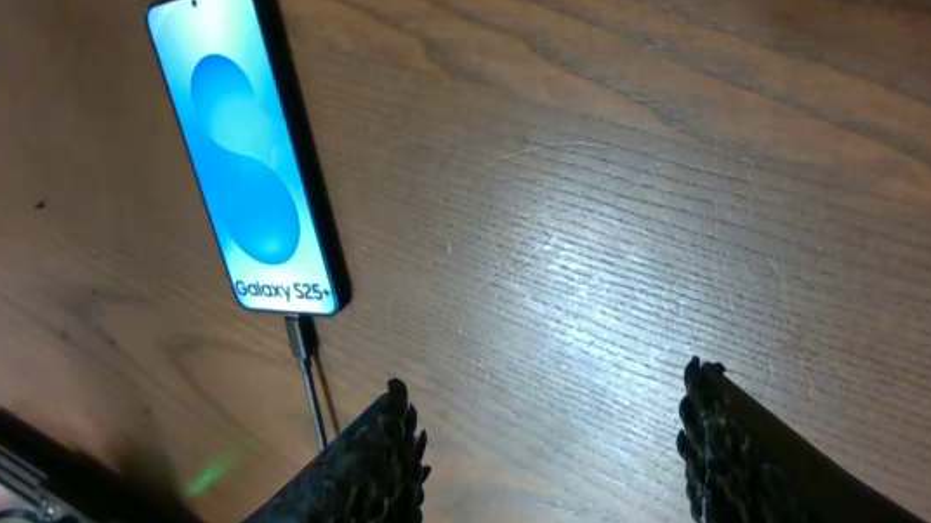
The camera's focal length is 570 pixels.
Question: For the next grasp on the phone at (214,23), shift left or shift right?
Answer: Left.

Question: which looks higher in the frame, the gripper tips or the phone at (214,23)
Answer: The phone at (214,23).

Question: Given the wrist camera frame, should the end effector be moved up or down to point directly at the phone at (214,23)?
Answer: Up.

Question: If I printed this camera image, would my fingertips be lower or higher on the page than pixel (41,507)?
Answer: Higher.

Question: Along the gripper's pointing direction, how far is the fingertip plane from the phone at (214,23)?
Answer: 186 millimeters.

